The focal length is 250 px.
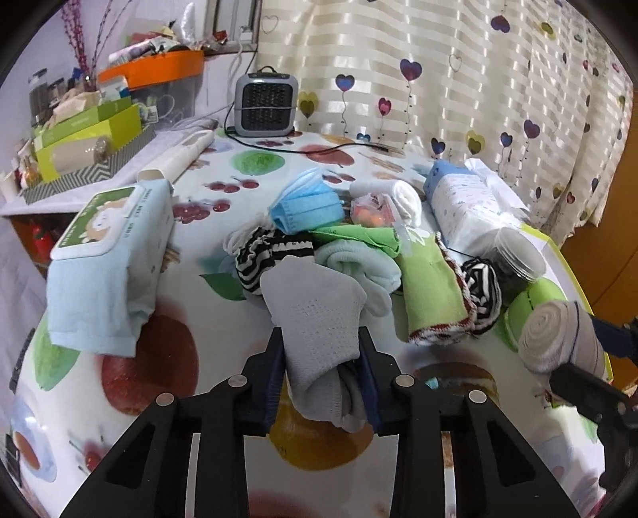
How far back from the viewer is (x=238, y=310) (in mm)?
168

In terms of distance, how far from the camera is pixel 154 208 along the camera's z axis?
0.158 meters

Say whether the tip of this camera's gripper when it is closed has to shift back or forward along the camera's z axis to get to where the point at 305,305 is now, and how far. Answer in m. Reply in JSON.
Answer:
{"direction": "back", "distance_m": 0.025}

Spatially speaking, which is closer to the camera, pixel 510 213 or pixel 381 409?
pixel 381 409

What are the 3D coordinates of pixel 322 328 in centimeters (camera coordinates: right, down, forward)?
(0.2, 2.4, 9.8)

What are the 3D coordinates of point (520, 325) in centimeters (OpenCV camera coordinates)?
(18.3, 5.0, 16.3)

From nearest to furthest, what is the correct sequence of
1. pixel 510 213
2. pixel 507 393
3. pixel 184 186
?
pixel 507 393 → pixel 510 213 → pixel 184 186

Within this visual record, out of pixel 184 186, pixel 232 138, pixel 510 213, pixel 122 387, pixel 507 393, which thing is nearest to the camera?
pixel 122 387

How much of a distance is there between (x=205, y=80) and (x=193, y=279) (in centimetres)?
67.5

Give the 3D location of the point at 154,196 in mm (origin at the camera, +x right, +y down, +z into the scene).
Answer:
(-136, -62, 165)

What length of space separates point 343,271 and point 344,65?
1.815 ft

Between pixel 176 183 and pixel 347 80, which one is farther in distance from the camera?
pixel 347 80

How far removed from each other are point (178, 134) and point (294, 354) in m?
0.579

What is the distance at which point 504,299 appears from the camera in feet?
0.646

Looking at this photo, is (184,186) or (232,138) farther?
(232,138)

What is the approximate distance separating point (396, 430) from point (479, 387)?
13.6 centimetres

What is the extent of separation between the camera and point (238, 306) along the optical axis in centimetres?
17.1

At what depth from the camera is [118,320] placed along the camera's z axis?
105 millimetres

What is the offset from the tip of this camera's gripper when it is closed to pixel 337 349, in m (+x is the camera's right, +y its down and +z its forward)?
(0.008, -0.004, -0.038)

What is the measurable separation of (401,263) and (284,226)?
93 millimetres

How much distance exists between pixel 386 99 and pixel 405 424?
66.6 cm

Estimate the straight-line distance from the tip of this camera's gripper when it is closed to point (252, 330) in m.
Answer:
0.054

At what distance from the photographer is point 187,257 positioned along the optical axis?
7.68 inches

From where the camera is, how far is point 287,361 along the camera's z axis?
3.89 inches

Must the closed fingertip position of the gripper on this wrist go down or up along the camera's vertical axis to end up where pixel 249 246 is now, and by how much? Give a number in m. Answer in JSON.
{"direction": "up", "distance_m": 0.050}

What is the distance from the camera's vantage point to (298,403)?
0.331ft

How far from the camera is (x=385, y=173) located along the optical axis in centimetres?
37.0
